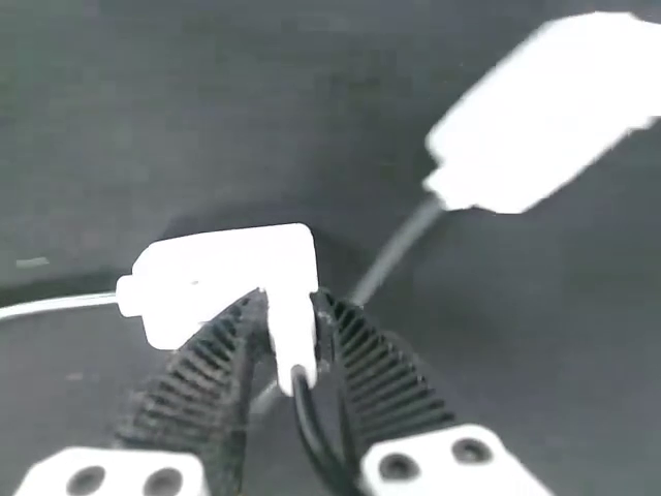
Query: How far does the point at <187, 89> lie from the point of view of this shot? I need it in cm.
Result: approx. 13.5 cm
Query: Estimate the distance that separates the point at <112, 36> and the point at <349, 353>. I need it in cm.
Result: approx. 10.7 cm
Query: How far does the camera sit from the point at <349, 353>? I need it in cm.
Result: approx. 10.0 cm
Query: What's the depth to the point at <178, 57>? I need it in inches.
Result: approx. 5.2 in
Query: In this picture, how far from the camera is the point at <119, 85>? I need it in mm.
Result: approx. 134 mm
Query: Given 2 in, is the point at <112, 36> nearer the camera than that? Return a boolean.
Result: false
